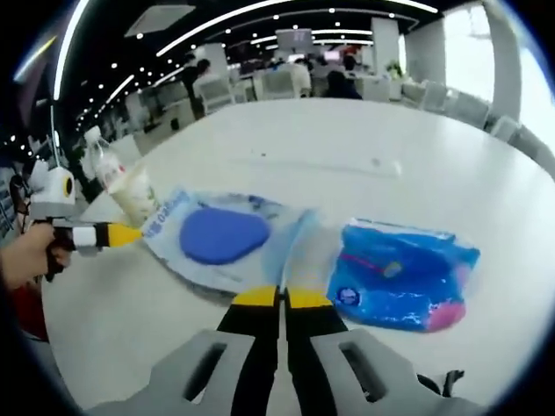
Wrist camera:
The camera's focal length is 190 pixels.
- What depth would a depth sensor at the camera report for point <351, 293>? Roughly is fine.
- 12 cm
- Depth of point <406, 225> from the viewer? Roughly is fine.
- 17 cm
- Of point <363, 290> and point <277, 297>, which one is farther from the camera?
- point <363, 290>
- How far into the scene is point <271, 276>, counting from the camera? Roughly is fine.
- 15 cm
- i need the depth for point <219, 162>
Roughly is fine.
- 34 cm
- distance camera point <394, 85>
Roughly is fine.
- 186 cm
